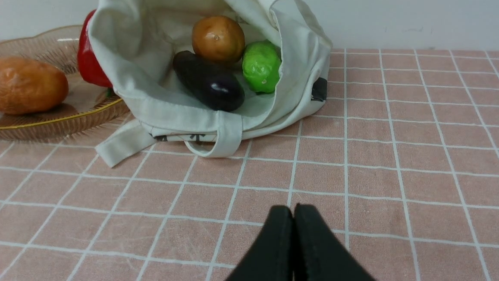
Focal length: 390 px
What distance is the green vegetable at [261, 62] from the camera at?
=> 40.9 cm
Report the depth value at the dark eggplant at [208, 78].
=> 37.8 cm
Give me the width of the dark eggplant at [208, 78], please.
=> 4.1 cm
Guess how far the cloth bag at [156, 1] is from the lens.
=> 41.4 cm
